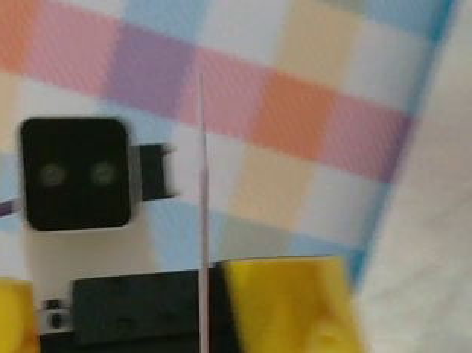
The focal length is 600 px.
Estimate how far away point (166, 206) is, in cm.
71.1
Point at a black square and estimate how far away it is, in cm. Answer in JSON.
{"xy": [76, 175], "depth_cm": 22.1}
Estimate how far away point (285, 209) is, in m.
0.733
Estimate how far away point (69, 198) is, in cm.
22.0
